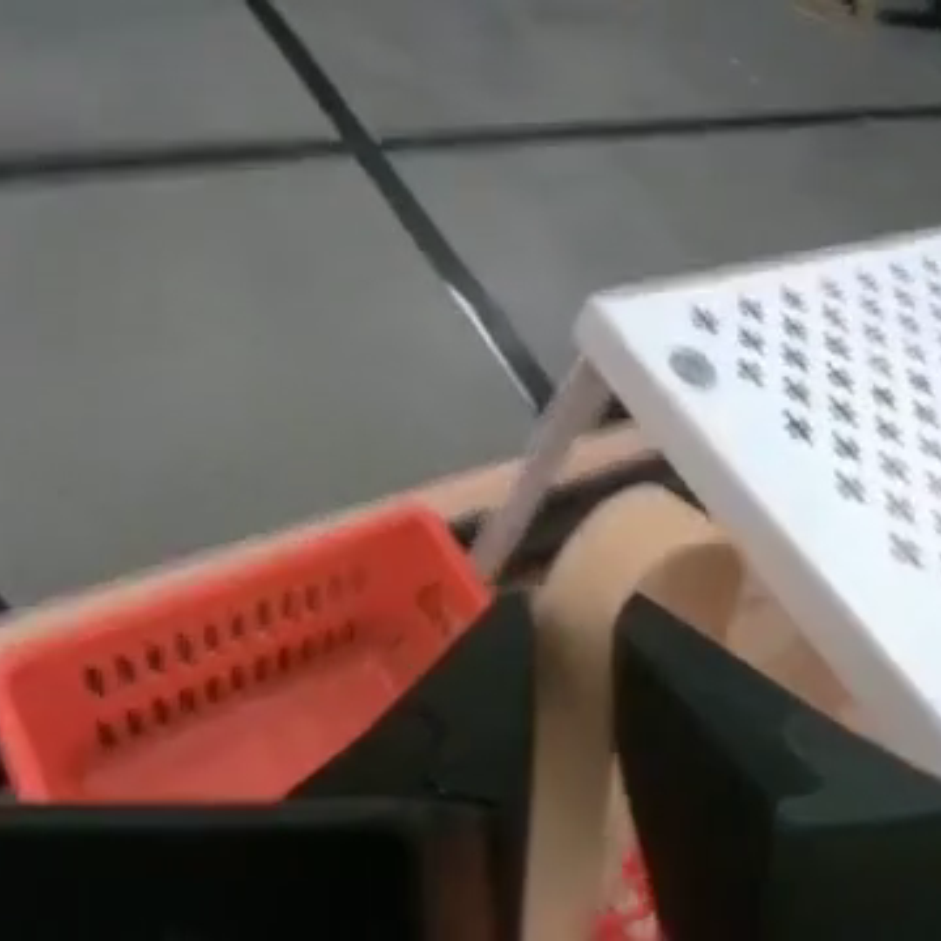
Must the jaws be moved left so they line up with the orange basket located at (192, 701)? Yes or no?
yes
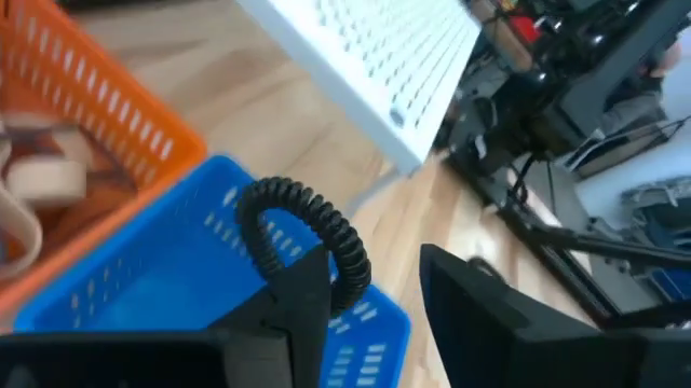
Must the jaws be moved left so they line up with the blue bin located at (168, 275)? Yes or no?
yes
